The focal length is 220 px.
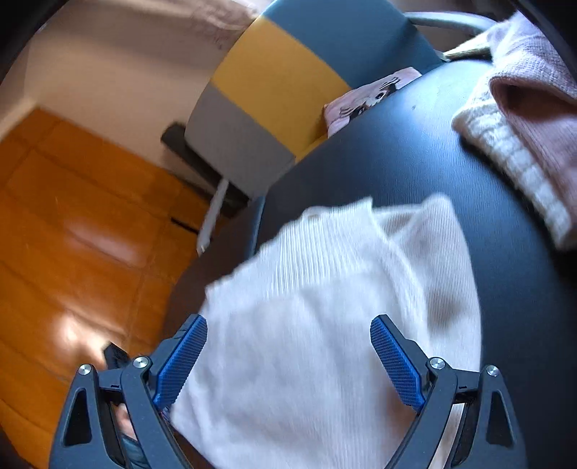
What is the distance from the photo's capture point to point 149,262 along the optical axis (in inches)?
43.64

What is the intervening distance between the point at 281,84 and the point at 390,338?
80.5 centimetres

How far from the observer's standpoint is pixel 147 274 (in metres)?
1.083

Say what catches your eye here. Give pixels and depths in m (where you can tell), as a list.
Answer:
- black table [415, 162]: 0.177 m
- sweater [325, 307]
- chair [274, 94]: 0.643 m

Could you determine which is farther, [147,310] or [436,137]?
[147,310]

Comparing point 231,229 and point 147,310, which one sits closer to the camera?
point 231,229

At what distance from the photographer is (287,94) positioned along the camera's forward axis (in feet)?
2.082

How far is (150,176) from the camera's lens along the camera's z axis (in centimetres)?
122.0

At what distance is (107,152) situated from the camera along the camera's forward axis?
40.10 inches

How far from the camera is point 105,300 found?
881 mm

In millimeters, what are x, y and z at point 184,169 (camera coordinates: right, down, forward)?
(-668, -554, 1287)

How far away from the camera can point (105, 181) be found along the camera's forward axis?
999mm

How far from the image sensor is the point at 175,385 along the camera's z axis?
72mm

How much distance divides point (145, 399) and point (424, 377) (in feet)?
0.315

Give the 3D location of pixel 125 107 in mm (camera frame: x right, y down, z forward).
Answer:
(-942, -858, 840)

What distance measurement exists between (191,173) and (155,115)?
48.3 centimetres

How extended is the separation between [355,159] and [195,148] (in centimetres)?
95.5

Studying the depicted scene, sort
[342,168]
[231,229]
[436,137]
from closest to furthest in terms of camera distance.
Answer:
1. [436,137]
2. [342,168]
3. [231,229]
